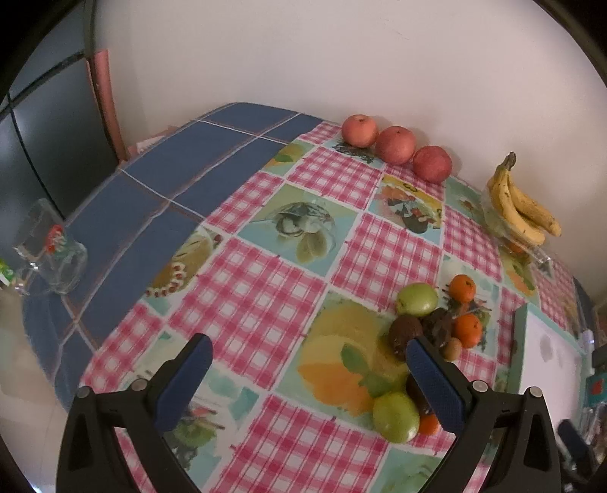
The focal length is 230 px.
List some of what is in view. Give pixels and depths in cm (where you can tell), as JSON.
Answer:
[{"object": "checked fruit-print cloth", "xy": [265, 288], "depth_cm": 23.3}, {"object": "glass mug", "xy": [52, 250]}, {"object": "blue tiled table", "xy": [151, 182], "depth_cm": 30.4}]

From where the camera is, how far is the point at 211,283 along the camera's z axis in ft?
0.75

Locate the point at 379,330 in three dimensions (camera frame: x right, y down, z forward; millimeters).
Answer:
(72, 64, 222)

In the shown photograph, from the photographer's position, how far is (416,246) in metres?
0.28

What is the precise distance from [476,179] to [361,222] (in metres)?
0.35

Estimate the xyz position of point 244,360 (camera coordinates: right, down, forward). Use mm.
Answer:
(-57, 84, 193)

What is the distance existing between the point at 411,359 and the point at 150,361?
0.718 feet

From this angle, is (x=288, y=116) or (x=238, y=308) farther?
(x=288, y=116)

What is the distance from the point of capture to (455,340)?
7.84 inches

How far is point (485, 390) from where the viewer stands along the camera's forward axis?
2.20 inches

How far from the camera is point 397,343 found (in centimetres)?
19.7

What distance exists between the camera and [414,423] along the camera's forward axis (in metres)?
0.15

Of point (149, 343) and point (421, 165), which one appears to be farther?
point (421, 165)

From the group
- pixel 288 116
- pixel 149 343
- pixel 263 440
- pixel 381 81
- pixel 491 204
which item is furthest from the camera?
pixel 288 116

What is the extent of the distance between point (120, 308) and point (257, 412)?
184 mm

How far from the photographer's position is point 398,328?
0.20 metres

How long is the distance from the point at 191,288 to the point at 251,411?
0.14 m

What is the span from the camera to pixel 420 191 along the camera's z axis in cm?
35.3
